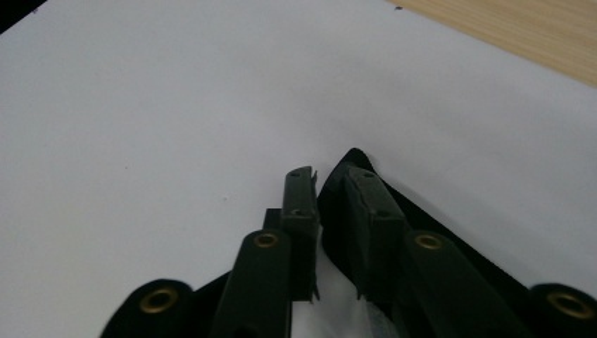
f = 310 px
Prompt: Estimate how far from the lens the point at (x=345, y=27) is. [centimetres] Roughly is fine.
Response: About 16 cm.

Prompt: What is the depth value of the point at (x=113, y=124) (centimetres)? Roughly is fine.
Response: About 15 cm.

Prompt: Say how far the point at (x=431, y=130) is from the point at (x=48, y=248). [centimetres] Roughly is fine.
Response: About 17 cm.

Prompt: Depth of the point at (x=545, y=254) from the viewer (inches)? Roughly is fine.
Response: About 4 in.

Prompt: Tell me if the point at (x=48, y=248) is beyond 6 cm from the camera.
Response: Yes.

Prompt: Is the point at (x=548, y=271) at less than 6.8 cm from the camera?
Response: No.

